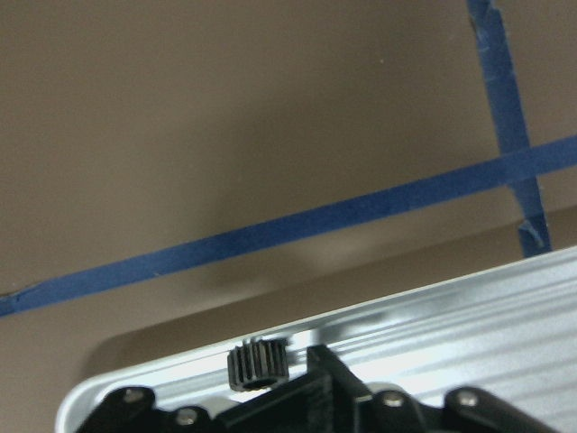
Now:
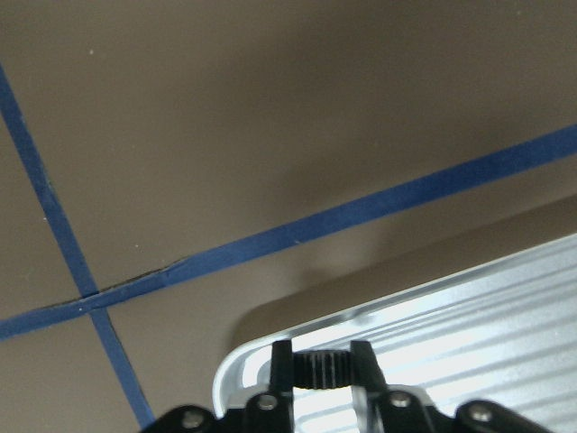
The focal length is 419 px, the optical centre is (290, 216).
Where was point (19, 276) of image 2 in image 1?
out of view
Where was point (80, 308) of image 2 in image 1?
out of view
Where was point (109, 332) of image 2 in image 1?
out of view
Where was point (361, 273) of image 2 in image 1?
[220, 310]
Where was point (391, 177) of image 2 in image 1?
[252, 215]
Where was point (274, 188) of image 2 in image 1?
[134, 217]
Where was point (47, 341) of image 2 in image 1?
out of view
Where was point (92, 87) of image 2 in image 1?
out of view
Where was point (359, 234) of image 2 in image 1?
[218, 270]
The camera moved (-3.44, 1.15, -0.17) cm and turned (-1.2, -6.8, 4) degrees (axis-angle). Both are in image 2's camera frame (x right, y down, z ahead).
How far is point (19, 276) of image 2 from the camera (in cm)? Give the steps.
In image 1: out of view, so can't triangulate
Depth ≈ 20.5 cm
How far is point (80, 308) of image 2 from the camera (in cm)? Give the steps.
In image 1: out of view, so can't triangulate
Depth ≈ 20.1 cm
